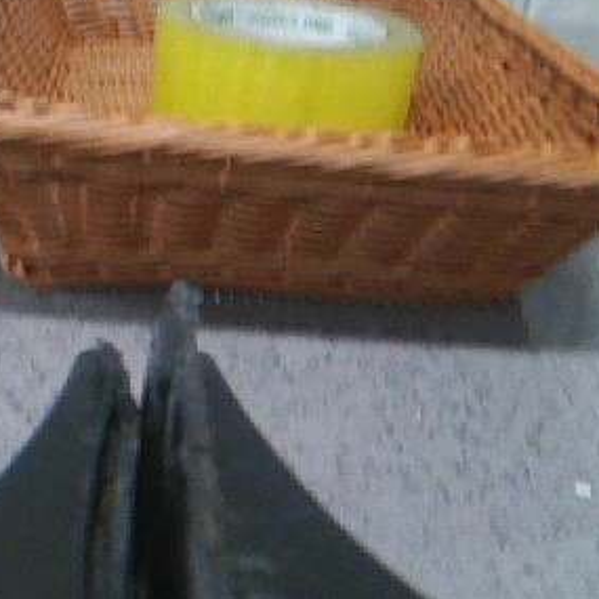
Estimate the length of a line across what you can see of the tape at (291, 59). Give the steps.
Actual size ≈ 10.5 cm
Opposite edges: (155, 50), (417, 69)
Size in pixels = √((417 − 155)² + (69 − 50)²) = 263 px
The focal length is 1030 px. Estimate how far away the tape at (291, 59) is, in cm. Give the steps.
Depth = focal length × actual size ÷ size in pixels = 1030 × 10.5 ÷ 263 = 41.1 cm
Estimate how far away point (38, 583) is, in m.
0.070
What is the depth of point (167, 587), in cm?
8.6
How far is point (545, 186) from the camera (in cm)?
28.9
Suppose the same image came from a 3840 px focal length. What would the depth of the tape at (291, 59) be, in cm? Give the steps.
Depth = focal length × actual size ÷ size in pixels = 3840 × 10.5 ÷ 263 = 153.3 cm
